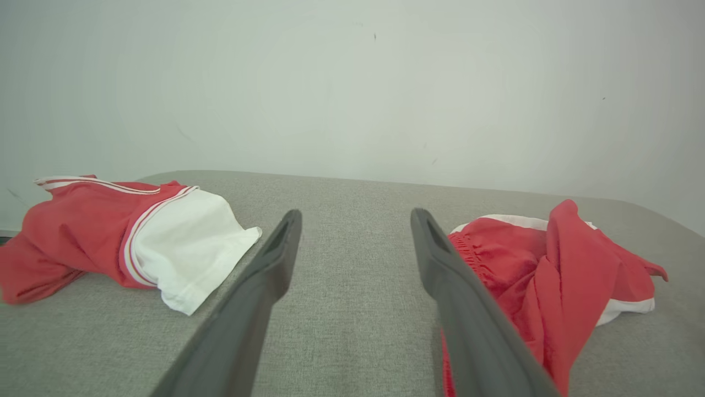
<question>For this image, determine the depth of the point at (x=392, y=39). (Unit: mm) No need to be exact.</question>
<answer>529</answer>
<question>For this image, determine the depth of the point at (x=148, y=301). (Unit: mm) No need to be exact.</question>
<answer>220</answer>
<question>For this image, determine the depth of the point at (x=103, y=315). (Unit: mm) No need to be exact.</question>
<answer>206</answer>
<question>For this image, determine the depth of the point at (x=275, y=41). (Unit: mm) No need to be exact.</question>
<answer>516</answer>
<question>For this image, determine the depth of the point at (x=492, y=325). (Unit: mm) No need to be exact.</question>
<answer>62</answer>
<question>For this image, determine the depth of the point at (x=99, y=33). (Unit: mm) No need to be exact.</question>
<answer>481</answer>
